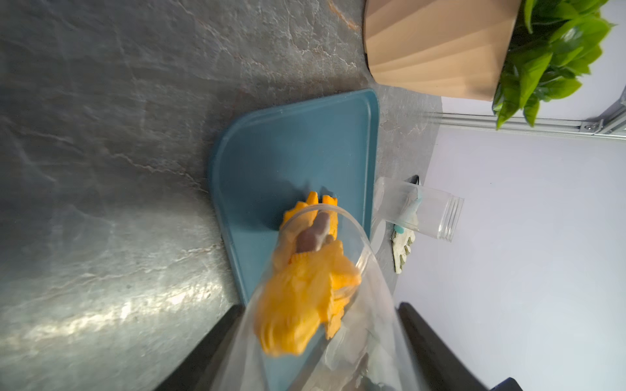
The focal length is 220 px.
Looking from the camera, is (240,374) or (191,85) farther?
(191,85)

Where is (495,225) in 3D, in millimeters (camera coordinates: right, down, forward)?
(571, 98, 699)

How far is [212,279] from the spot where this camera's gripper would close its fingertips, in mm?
83

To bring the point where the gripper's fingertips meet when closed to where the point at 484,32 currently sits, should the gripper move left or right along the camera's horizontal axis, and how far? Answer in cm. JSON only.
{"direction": "right", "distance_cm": 11.9}

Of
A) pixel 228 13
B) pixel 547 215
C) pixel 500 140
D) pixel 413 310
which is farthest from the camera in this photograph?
pixel 500 140

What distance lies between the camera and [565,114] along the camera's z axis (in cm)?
58.9

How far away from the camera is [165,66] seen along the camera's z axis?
0.098 metres

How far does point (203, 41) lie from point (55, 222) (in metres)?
0.094

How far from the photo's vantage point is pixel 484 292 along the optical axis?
27.70 inches

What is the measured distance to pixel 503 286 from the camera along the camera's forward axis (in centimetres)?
68.0

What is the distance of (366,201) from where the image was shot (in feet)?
1.050

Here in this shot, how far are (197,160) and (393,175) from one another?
1.245 ft

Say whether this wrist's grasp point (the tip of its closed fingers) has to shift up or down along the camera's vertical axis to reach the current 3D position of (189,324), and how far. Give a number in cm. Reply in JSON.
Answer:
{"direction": "down", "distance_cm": 2.7}

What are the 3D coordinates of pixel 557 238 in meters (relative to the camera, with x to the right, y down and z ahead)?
(0.689, 0.121, 0.625)

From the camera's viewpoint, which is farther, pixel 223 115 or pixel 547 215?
pixel 547 215

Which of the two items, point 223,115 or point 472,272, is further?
point 472,272

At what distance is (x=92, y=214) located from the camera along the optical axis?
3.51 inches

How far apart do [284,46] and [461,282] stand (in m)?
0.864

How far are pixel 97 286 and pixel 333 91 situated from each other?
200mm

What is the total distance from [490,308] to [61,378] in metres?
0.931

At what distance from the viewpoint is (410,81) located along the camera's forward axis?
0.734ft

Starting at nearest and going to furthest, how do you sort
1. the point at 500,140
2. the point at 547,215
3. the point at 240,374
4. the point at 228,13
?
the point at 240,374 → the point at 228,13 → the point at 547,215 → the point at 500,140

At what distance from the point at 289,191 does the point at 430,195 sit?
0.737ft

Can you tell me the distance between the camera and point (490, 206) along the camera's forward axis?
27.93 inches

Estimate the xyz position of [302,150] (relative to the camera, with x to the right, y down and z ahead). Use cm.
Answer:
(-1.1, -3.3, 18.3)

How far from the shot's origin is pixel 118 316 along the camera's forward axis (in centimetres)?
10.5

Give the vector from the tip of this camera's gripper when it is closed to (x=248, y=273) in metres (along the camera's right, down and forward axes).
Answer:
(-0.050, 0.006, 0.069)
